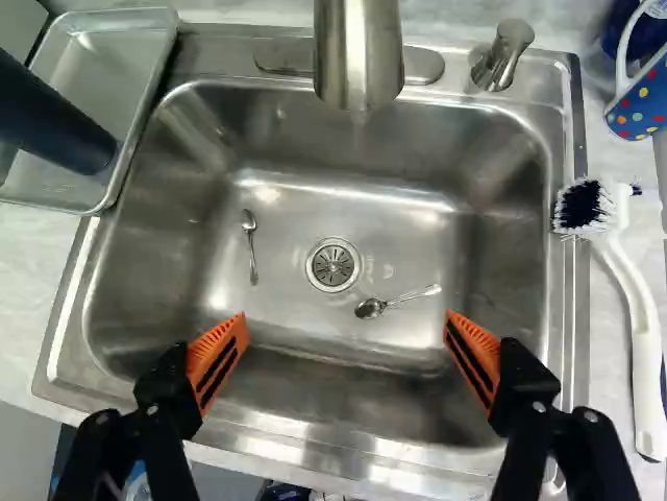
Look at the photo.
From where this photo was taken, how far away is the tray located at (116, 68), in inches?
14.6 in.
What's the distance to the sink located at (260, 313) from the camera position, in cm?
Maybe 50.5 cm.
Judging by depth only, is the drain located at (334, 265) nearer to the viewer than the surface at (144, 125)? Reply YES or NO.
NO
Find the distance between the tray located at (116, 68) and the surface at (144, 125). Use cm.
Roughly 13.6 cm.
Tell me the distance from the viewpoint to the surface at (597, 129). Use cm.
Depth: 30.5 cm.
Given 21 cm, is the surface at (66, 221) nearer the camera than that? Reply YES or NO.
NO
